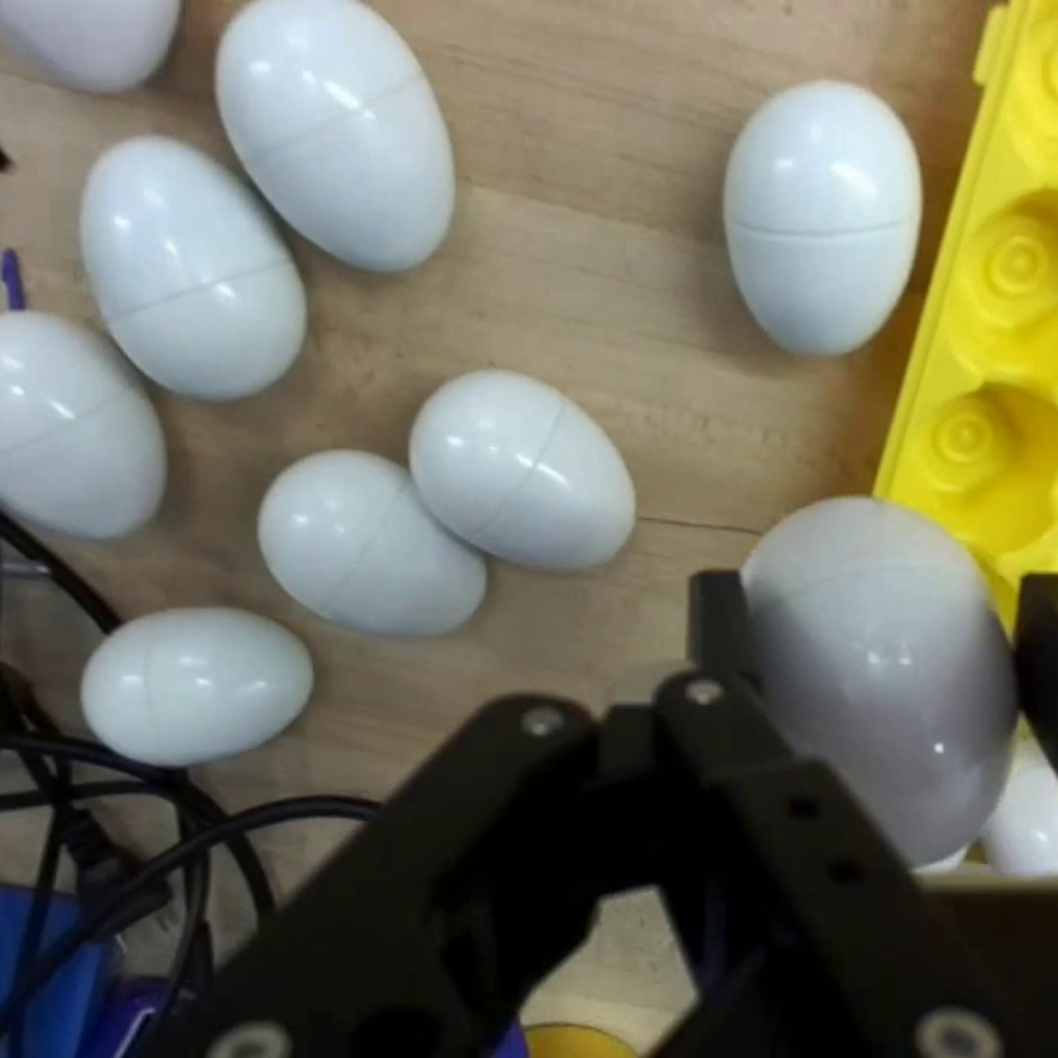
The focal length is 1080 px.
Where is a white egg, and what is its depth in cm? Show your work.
Position in the image: (191, 269)
Opposite edges: (100, 311), (273, 225)
Size in pixels = √((273 - 100)² + (311 - 225)²) = 193 px
True size ≈ 4.3 cm
Depth = focal length × true size / size in pixels = 1080 × 4.3 / 193 = 24.1 cm
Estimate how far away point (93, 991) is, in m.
0.362
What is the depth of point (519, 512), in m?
0.262
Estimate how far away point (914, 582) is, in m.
0.160
